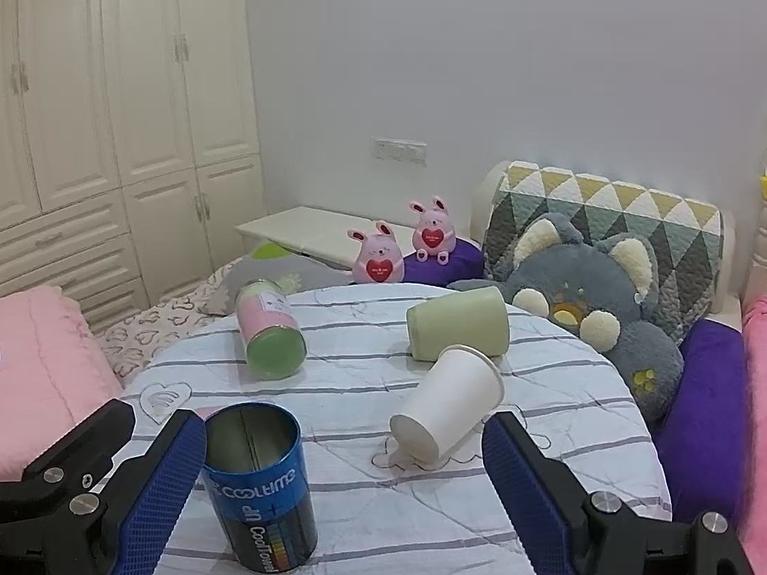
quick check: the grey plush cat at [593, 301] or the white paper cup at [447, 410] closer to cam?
The white paper cup is nearer the lens.
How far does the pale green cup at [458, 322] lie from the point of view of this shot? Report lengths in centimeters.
43.7 cm from the camera.
